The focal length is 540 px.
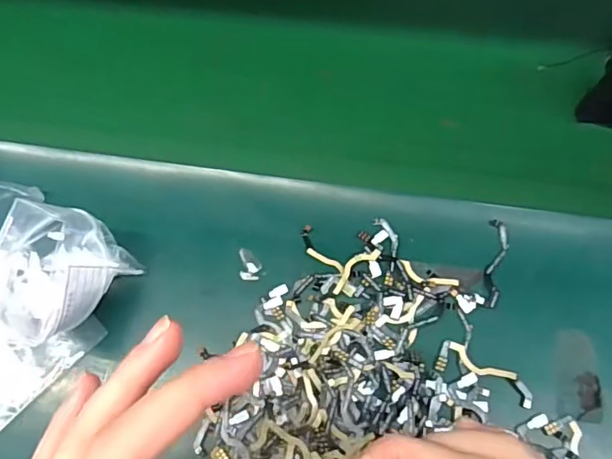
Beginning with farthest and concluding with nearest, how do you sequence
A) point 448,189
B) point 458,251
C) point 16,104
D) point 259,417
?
1. point 16,104
2. point 448,189
3. point 458,251
4. point 259,417

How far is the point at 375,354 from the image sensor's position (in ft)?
0.988

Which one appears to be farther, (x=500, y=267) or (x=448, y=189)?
(x=448, y=189)

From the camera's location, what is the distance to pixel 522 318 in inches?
12.20

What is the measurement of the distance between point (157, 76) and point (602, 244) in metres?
0.349

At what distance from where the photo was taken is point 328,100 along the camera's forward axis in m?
0.408

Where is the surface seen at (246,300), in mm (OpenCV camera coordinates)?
(-35, 42, 319)

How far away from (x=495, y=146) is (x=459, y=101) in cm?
4.0

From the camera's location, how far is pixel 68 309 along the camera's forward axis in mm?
275

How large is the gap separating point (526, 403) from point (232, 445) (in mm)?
158

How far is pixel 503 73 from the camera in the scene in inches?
14.43

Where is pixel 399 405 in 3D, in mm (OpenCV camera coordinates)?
(50, 94, 290)

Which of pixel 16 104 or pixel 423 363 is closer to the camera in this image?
pixel 423 363

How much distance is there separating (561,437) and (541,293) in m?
0.078

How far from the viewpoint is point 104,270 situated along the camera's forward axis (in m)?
0.289

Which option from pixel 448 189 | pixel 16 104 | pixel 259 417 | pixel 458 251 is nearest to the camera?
pixel 259 417

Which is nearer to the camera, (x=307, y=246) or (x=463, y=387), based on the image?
(x=463, y=387)

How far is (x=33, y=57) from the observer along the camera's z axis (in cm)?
43.6

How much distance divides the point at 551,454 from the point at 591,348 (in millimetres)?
63

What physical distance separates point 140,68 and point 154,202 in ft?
0.525

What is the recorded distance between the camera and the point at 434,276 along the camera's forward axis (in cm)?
31.8

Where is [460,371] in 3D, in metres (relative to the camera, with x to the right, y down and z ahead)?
(0.085, 0.078, 0.298)

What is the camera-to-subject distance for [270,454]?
284 mm
